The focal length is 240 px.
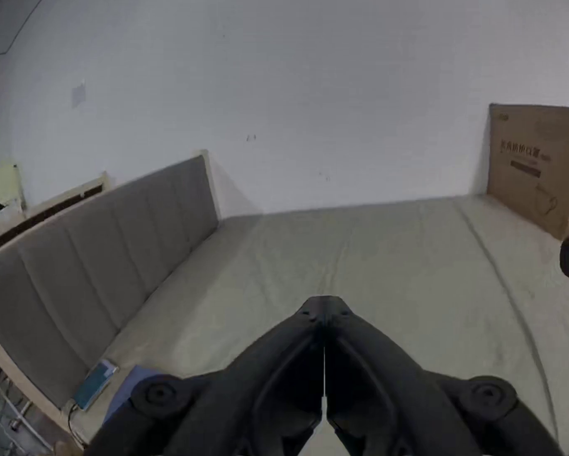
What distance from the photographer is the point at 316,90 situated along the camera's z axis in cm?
94.0

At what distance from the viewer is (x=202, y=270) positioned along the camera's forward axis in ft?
2.718

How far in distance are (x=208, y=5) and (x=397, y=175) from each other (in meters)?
1.350

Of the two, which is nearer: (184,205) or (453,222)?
(453,222)

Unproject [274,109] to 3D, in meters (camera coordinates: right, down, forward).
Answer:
(-0.060, -0.552, 1.017)

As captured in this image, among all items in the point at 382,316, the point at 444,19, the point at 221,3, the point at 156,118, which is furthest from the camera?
the point at 156,118

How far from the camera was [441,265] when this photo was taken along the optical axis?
588 millimetres

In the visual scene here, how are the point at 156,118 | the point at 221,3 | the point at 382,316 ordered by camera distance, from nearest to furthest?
the point at 382,316 → the point at 221,3 → the point at 156,118

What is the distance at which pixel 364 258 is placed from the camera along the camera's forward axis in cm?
71.8

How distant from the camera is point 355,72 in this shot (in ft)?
2.836

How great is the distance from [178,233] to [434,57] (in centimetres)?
138.1

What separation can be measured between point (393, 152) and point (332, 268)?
2.180 ft

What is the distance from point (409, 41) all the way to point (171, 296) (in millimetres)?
1406

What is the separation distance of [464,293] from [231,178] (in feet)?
3.712

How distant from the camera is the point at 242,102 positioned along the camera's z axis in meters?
1.031

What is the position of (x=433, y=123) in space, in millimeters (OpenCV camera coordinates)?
(696, -485, 883)

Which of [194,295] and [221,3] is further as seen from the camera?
[221,3]

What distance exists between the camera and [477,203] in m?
0.866

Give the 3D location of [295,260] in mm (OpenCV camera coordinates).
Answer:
(34, 109, 788)

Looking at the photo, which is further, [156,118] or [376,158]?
[156,118]

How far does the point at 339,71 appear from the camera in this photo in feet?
2.877

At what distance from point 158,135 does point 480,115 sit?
1.764 metres

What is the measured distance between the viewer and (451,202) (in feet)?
3.068
